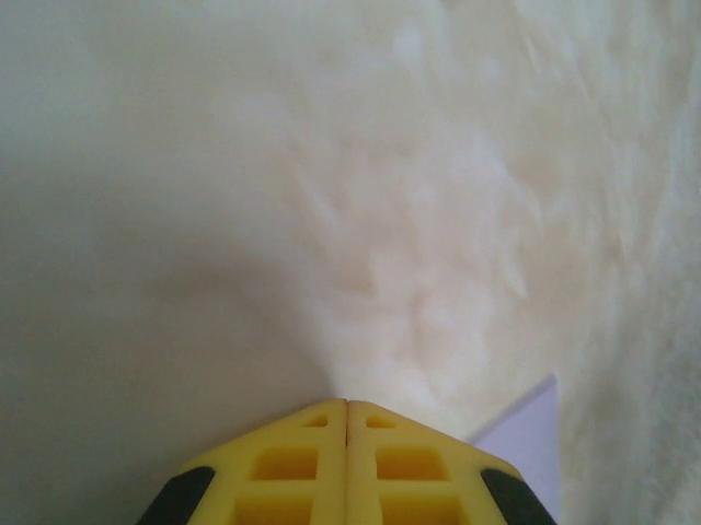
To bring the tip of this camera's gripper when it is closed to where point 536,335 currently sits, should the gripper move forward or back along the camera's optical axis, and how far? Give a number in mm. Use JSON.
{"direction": "forward", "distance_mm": 58}

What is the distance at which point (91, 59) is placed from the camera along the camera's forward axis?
61mm

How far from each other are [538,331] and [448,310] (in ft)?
0.177

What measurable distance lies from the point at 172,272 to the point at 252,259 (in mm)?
15

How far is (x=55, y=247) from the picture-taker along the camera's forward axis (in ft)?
0.199

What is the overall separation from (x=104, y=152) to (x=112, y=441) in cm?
4.5

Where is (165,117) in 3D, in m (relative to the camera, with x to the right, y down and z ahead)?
(-0.028, -0.024, 0.069)

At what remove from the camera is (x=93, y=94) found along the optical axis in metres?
0.062

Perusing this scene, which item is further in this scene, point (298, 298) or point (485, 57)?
point (485, 57)

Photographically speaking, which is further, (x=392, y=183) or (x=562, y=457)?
(x=562, y=457)

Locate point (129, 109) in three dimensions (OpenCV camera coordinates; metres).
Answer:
(-0.033, -0.024, 0.065)

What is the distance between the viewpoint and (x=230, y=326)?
0.079 meters

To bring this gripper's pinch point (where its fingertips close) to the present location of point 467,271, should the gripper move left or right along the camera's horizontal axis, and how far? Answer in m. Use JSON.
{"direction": "right", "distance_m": 0.034}

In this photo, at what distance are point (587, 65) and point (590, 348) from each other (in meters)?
0.115

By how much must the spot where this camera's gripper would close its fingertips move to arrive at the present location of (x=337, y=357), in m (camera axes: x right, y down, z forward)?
(-0.002, -0.014, 0.001)

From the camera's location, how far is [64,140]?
0.060 meters

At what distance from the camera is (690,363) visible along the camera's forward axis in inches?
11.70

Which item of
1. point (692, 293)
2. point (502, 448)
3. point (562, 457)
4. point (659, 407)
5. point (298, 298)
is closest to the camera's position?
point (298, 298)

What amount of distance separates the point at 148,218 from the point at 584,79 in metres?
0.165

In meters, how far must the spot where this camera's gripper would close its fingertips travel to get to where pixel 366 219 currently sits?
0.045

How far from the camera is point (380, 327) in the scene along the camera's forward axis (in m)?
0.103

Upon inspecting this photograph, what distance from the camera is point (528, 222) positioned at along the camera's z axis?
0.142m

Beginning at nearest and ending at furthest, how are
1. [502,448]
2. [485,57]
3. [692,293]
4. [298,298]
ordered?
[298,298], [485,57], [502,448], [692,293]

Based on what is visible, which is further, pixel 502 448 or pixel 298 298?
pixel 502 448

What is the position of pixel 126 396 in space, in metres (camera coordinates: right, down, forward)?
(-0.035, 0.021, 0.068)

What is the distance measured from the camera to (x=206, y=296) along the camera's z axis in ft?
0.247

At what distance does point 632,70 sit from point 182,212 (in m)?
0.210
